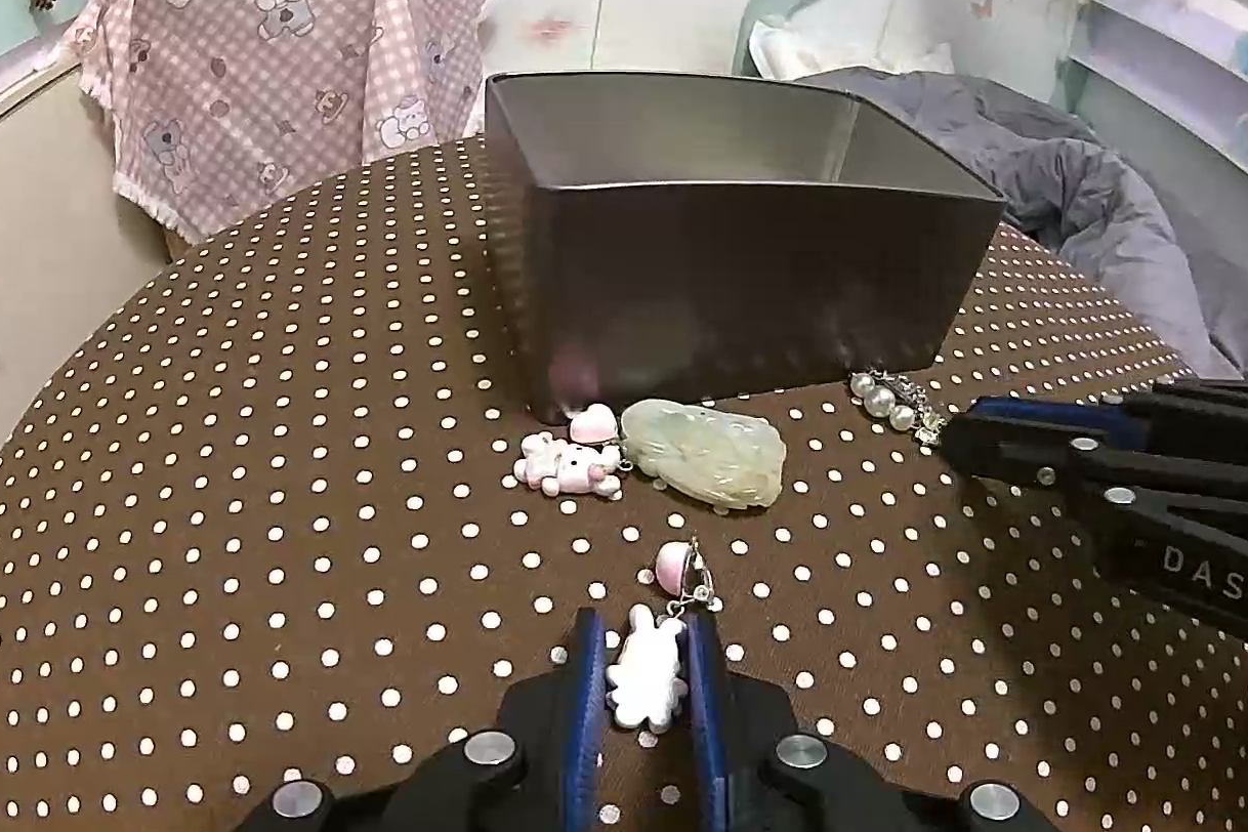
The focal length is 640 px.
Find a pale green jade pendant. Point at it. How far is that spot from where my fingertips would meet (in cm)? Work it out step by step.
Where the fingertips would meet: at (645, 641), depth ~ 13.1 cm
Pale green jade pendant: at (707, 452), depth ~ 15.5 cm
Forward = object depth - fingertip depth = 15.5 - 13.1 = 2.4 cm
Right of the fingertips ~ 1.5 cm
Down from the fingertips ~ -4.1 cm
Total distance = sqrt(forward**2 + right**2 + down**2) = sqrt(2.4**2 + 1.5**2 + (-4.1)**2) = 5.0 cm
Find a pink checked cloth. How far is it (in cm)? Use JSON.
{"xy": [285, 76], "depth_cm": 63.6}
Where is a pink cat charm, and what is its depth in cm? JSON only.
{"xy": [567, 460], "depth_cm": 14.9}
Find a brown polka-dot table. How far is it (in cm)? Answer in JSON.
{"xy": [234, 557], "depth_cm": 12.6}
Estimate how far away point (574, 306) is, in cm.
13.8
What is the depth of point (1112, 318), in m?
0.271
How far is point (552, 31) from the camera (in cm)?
126.3
